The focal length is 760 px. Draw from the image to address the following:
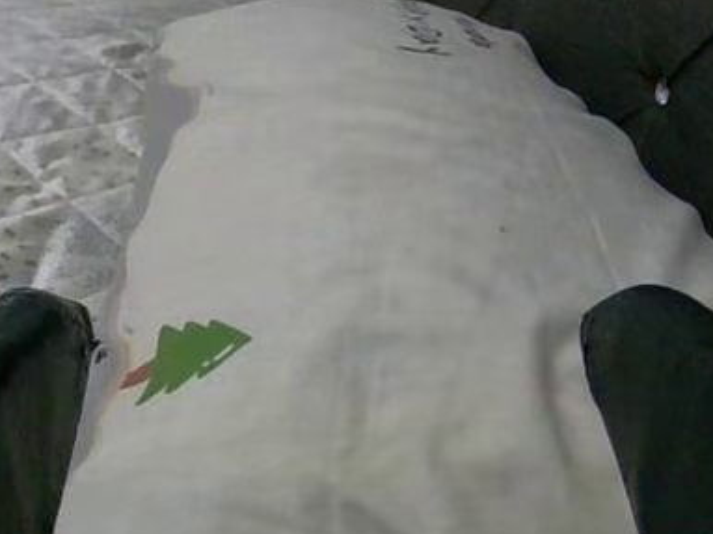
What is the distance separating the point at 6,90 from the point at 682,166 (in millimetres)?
553

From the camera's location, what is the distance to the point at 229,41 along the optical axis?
0.520 metres

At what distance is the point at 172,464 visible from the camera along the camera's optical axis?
253 mm

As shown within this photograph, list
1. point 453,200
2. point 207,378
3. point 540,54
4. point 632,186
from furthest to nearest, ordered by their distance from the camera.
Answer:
point 540,54 → point 632,186 → point 453,200 → point 207,378

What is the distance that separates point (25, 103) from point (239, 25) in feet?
0.775

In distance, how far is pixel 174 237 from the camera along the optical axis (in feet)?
1.167

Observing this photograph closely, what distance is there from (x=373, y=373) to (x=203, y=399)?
0.061 metres

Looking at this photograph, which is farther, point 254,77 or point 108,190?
point 108,190

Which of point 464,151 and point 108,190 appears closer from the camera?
point 464,151

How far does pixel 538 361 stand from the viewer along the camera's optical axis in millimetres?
263

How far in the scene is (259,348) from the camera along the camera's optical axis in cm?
27.6

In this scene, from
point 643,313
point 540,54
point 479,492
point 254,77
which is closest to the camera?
point 643,313

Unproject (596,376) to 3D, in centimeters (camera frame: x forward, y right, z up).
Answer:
(10.6, 3.2, -1.5)

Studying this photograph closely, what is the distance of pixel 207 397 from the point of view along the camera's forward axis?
0.268 m

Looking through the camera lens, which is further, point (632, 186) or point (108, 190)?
point (108, 190)

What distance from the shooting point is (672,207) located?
369mm

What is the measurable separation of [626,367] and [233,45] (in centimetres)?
45.7

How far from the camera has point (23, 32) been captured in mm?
777

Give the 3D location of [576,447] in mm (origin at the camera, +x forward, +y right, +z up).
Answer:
(246, 68, -57)

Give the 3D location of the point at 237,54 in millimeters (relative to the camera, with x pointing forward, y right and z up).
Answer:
(485, -77, 136)

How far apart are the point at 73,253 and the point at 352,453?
0.329 metres

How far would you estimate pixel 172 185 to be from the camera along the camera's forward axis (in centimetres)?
39.3

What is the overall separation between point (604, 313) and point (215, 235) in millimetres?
254
